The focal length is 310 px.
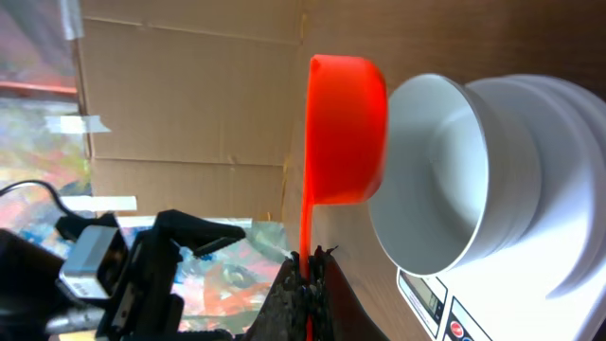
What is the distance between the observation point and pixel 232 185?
1029mm

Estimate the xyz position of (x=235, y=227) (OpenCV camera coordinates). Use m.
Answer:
(-0.065, 0.059, 0.307)

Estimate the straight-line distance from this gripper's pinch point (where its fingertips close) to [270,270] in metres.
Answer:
1.154

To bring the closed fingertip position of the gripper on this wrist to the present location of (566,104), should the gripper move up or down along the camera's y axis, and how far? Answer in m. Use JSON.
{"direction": "up", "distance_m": 0.067}

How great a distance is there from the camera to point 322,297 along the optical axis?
0.069m

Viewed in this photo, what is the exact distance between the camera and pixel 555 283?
14.9 centimetres

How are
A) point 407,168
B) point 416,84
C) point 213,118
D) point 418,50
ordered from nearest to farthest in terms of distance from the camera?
point 416,84 → point 407,168 → point 418,50 → point 213,118

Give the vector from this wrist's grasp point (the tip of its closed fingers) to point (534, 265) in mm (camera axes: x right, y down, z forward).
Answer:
(121, 15, 62)

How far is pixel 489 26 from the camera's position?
0.237 metres

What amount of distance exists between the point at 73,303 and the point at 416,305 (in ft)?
1.030

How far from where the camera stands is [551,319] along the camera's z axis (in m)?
0.162

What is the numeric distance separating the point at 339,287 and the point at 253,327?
20 mm

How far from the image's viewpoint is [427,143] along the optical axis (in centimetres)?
23.2

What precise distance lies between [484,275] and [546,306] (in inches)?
1.28

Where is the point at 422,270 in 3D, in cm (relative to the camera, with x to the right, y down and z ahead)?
(7.2, 5.9, 17.9)

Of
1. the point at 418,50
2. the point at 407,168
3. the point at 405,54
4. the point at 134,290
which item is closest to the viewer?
the point at 407,168

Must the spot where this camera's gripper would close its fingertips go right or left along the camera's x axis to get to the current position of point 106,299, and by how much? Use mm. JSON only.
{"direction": "left", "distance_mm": 162}

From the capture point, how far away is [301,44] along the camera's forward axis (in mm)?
889

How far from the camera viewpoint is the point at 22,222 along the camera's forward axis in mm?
944

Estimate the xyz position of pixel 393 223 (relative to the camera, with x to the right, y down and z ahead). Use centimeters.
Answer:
(7.0, 4.0, 22.9)

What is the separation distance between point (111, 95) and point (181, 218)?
736 millimetres

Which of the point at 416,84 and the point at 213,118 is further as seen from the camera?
the point at 213,118

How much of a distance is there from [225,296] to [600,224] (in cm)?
123.4

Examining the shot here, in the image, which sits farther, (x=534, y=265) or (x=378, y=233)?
(x=378, y=233)

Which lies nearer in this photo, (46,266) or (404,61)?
(46,266)

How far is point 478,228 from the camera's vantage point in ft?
0.439

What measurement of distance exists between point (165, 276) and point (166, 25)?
2.488 feet
